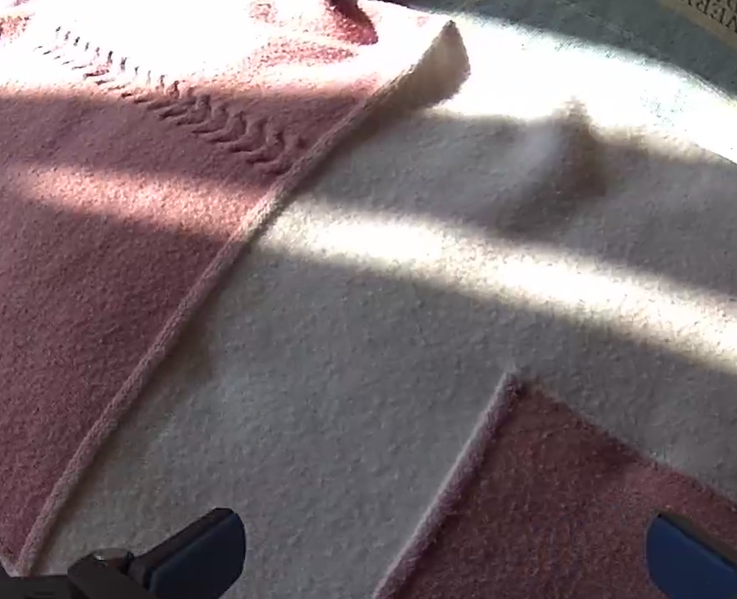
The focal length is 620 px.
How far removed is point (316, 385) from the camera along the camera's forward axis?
0.194 metres

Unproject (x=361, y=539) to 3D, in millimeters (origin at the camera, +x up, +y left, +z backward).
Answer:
(-70, 3, -172)

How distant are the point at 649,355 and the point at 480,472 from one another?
0.078 metres

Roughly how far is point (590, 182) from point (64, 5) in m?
0.297

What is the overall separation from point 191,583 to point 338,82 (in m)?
0.212

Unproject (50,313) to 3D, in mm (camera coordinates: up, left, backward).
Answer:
(-2, 114, -202)

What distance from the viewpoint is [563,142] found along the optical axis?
256 millimetres

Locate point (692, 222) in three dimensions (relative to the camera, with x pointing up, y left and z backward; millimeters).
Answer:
(37, -140, -245)

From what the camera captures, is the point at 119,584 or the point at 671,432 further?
the point at 671,432

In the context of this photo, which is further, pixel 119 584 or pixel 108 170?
pixel 108 170

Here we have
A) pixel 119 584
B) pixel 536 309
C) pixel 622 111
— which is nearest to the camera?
pixel 119 584

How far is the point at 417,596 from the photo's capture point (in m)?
0.165

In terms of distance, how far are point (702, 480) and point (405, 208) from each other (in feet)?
0.476

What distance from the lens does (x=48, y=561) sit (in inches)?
6.47

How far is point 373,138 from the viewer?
0.803ft

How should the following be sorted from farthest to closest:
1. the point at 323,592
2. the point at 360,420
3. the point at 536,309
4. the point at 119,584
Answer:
the point at 536,309 → the point at 360,420 → the point at 323,592 → the point at 119,584

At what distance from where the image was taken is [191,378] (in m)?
0.193

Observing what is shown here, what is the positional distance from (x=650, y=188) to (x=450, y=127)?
9.3 centimetres

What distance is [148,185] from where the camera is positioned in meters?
0.228

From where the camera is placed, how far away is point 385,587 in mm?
165

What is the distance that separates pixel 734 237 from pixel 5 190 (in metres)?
0.318

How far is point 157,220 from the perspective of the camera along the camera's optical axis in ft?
0.721

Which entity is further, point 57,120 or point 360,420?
point 57,120
